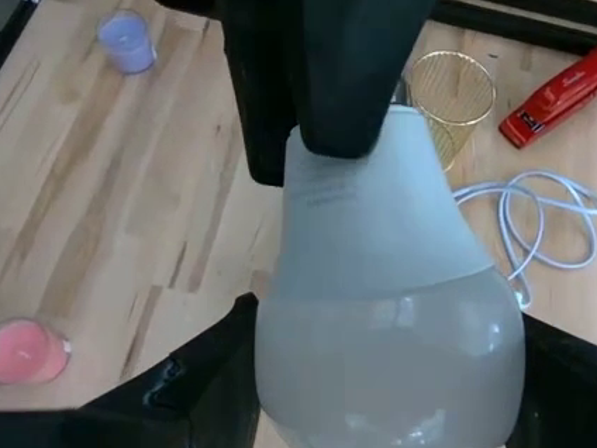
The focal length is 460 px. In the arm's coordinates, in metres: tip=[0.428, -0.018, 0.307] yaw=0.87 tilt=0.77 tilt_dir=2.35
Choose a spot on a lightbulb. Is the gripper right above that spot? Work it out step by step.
Lightbulb: at (389, 321)
Going straight down, the gripper lands at: (375, 317)
Gap right in the picture ≈ -0.003 m
Gap up in the picture ≈ -0.009 m
Picture right, in the arm's axes = (cos(yaw), sin(yaw)) = (cos(0.87), sin(0.87)) = (0.645, 0.764)
Picture up, in the arm's axes = (-sin(yaw), cos(yaw)) = (-0.764, 0.645)
Move = gap right · picture right + gap up · picture up = -0.003 · (0.645, 0.764) + (-0.009) · (-0.764, 0.645) = (0.005, -0.008) m
Goal = tip + move = (0.428, -0.018) + (0.005, -0.008) = (0.433, -0.026) m
Length of the move = √(0.005² + (-0.008)²) = 0.009 m
Lined up (within 0.02 m)? 0.009 < 0.02, so yes
